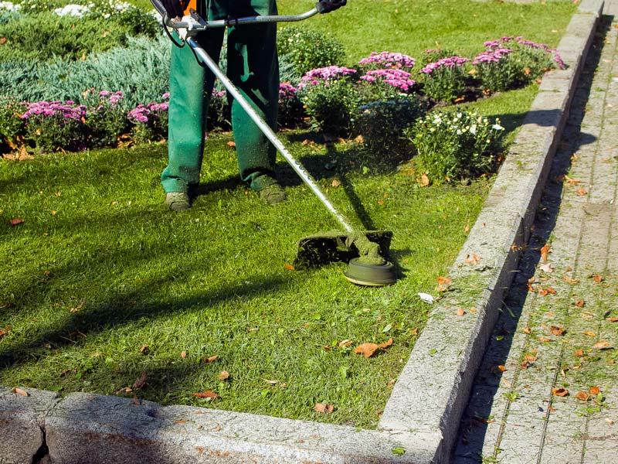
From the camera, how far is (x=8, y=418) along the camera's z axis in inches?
117

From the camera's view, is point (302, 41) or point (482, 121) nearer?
point (482, 121)

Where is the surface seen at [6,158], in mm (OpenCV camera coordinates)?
(-2296, -560, 6266)

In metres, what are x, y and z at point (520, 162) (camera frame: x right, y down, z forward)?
(1.44, -0.48, 5.64)

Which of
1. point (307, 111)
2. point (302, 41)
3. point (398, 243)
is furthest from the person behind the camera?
point (302, 41)

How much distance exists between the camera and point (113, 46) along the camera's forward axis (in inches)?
353

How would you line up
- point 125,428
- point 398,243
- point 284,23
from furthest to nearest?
point 284,23 → point 398,243 → point 125,428

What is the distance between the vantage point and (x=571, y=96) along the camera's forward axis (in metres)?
7.87

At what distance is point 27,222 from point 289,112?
2754 mm

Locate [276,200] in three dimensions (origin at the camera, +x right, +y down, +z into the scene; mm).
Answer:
(-205, -200, 5273)

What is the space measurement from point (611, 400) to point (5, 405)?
2392mm

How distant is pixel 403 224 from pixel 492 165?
1229 millimetres

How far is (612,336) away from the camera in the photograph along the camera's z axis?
3.89m

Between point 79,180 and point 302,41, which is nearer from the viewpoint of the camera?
point 79,180

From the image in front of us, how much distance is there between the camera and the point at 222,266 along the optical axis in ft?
14.4

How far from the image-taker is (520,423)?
3311mm

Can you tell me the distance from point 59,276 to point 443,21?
7.89 metres

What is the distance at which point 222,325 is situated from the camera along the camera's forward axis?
150 inches

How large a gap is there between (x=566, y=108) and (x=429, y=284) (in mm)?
3828

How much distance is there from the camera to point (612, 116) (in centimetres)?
753

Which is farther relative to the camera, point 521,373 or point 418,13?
point 418,13

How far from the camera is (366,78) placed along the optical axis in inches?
286

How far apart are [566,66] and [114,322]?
5934mm
